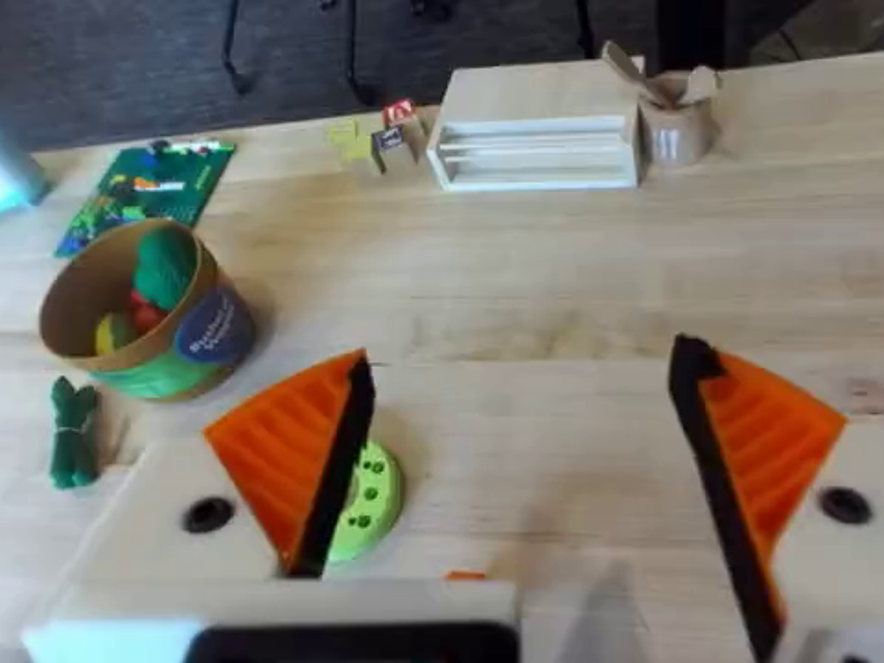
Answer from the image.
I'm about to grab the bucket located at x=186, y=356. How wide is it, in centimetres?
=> About 12.4 cm.
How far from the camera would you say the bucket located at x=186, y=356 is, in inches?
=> About 21.8 in.
